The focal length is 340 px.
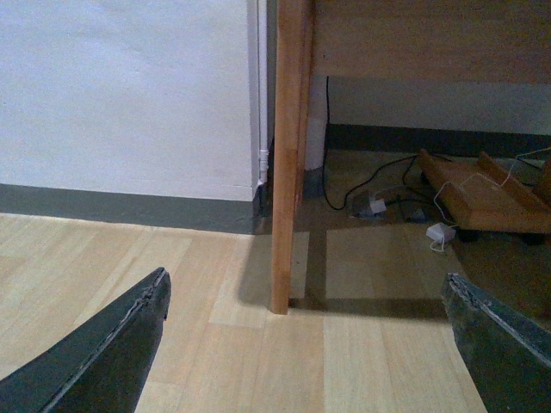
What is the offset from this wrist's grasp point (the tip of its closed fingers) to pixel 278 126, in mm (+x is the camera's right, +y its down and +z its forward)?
(-3, -151, 429)

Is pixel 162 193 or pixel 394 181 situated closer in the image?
pixel 162 193

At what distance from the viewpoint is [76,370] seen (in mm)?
63

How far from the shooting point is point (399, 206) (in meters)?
1.15

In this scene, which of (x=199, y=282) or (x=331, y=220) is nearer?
(x=199, y=282)

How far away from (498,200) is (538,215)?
10.4 cm

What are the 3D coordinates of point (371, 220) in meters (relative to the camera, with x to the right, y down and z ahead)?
(0.300, 0.030, 1.069)

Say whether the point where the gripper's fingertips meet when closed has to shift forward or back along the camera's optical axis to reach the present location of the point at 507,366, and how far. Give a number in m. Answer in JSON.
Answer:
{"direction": "back", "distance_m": 0.025}

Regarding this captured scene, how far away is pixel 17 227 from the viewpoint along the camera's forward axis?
102.5cm

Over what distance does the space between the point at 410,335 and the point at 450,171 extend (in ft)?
2.08

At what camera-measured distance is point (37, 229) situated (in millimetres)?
1017

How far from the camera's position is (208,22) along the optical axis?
71.5 centimetres

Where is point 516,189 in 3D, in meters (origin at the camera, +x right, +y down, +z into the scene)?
(0.691, -0.061, 0.976)

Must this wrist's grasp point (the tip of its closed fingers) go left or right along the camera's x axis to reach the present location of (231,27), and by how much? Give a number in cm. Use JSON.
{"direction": "left", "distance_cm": 10.1}

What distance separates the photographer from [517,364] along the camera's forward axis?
74mm

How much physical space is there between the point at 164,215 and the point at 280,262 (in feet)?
1.61

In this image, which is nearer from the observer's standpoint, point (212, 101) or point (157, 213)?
point (212, 101)

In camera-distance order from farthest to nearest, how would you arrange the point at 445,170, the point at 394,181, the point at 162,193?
the point at 394,181, the point at 445,170, the point at 162,193

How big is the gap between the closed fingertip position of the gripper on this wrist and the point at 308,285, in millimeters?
740

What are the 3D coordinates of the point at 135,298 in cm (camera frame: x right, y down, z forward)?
(-3.4, 2.1, 8.3)

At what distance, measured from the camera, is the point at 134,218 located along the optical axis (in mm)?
1006

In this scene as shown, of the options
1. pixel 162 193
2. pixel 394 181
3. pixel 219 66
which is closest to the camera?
pixel 219 66

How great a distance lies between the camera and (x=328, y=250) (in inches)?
36.94

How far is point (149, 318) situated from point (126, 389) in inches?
0.64

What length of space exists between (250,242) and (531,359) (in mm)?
900

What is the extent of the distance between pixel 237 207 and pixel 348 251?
328 mm

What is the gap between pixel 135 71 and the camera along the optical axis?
2.541 ft
